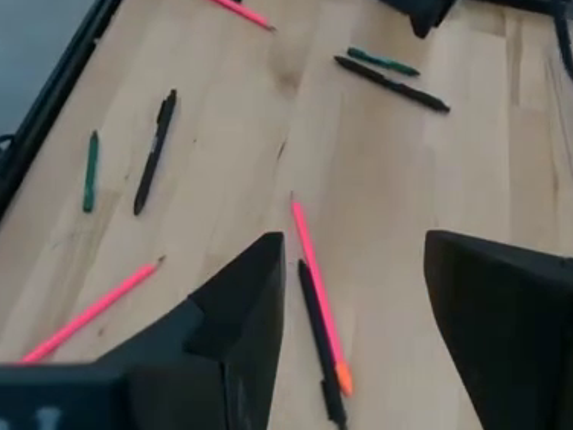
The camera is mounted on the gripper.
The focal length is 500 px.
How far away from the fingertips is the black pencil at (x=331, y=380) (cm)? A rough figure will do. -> 33
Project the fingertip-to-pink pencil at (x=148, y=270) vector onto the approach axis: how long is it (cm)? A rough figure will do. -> 28
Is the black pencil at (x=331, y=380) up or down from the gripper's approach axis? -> down
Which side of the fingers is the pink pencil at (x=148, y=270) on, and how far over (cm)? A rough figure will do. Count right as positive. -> -16
